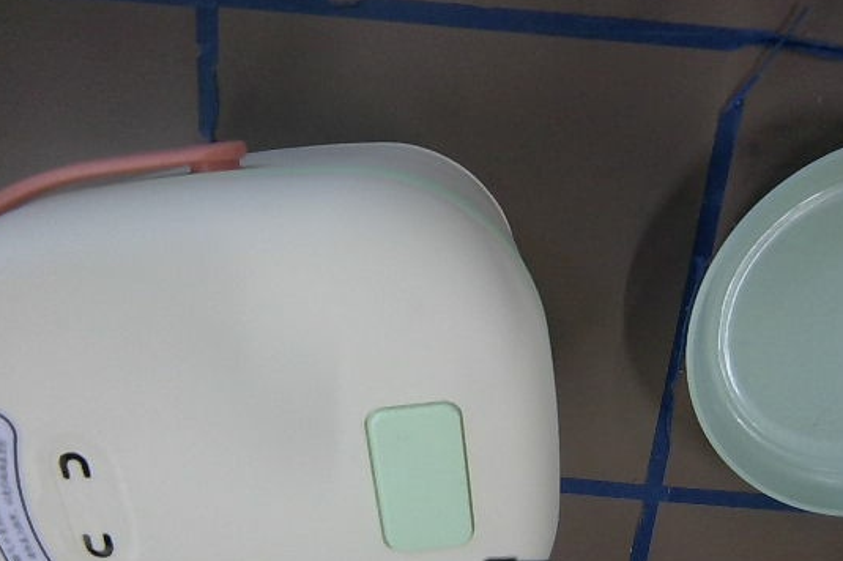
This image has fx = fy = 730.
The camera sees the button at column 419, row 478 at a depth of 197 mm.
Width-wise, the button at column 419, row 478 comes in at 26 mm.
